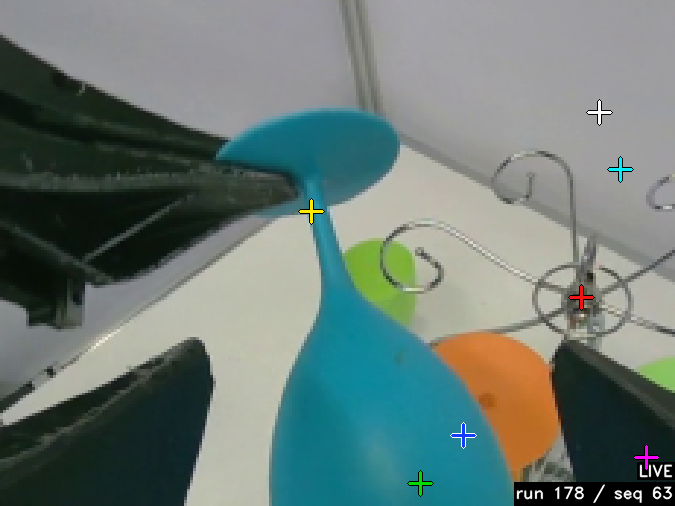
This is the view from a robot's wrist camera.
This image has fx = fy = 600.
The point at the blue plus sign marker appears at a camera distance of seventeen centimetres.
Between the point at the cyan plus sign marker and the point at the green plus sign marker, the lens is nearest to the point at the green plus sign marker.
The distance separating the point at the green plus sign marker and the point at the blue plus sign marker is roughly two centimetres.
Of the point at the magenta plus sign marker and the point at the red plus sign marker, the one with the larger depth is the point at the red plus sign marker.
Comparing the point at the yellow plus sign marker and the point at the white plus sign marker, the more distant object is the point at the white plus sign marker.
